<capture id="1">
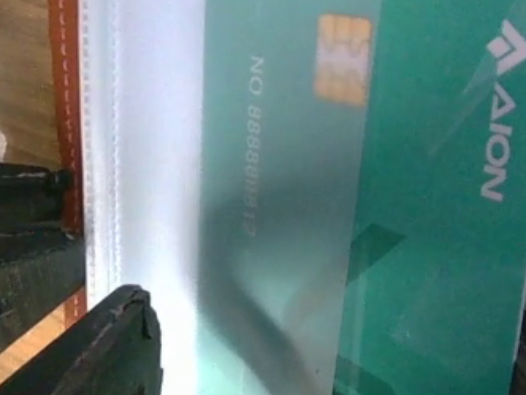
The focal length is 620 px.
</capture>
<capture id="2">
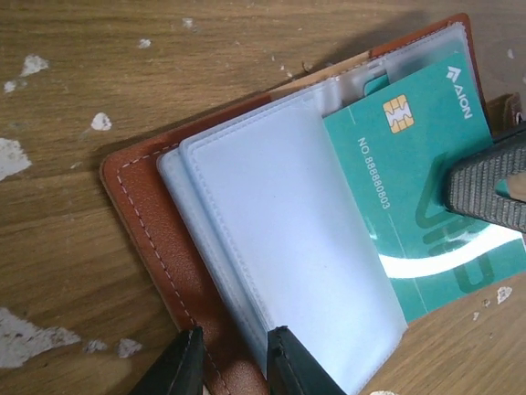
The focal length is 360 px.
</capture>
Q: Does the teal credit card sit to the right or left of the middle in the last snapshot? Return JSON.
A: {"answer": "right"}
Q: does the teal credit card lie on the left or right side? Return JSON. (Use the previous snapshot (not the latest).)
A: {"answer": "right"}
